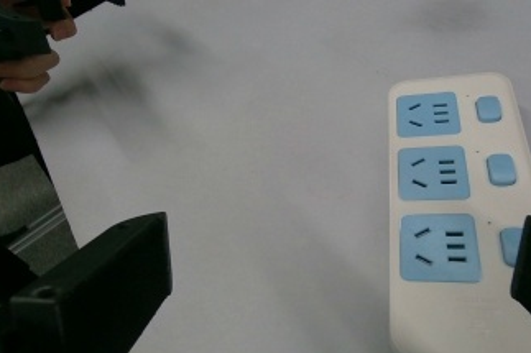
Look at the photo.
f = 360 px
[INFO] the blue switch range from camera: 17.5 centimeters
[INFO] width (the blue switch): 1.2 centimeters
